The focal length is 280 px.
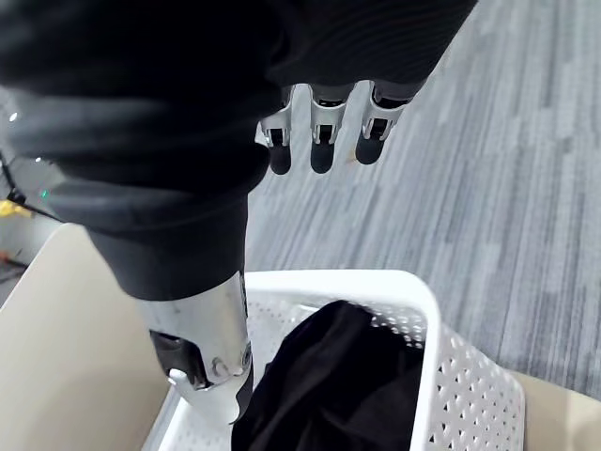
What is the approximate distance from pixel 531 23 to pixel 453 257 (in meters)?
0.868

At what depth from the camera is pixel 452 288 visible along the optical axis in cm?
70.3

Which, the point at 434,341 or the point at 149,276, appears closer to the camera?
the point at 149,276

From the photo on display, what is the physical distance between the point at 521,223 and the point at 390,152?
2.043 feet

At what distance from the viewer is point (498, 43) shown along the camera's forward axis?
3.286 feet

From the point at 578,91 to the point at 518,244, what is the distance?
0.445 metres

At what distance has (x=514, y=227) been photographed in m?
0.663

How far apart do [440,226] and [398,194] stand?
24.1cm

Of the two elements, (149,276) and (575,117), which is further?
(575,117)

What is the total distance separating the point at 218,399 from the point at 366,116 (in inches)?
5.25

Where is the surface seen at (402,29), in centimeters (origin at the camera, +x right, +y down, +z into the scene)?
(2.2, -4.1, 5.6)

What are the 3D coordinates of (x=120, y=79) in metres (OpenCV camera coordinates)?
(-0.025, -0.023, 0.041)

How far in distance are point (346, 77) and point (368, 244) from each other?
980 millimetres

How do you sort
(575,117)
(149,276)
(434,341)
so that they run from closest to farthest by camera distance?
(149,276), (434,341), (575,117)

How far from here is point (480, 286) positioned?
0.657 m

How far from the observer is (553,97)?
29.41 inches

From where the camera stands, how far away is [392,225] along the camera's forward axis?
96.6cm

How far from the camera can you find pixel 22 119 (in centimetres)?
4.6

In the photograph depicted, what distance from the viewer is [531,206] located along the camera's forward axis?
2.158 feet

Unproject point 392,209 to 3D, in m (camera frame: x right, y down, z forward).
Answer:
(0.357, -0.095, 1.004)

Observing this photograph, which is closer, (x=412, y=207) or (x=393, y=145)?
(x=412, y=207)

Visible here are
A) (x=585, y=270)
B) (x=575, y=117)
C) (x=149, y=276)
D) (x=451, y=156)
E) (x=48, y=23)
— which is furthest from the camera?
(x=451, y=156)

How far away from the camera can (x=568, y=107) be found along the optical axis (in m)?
0.703
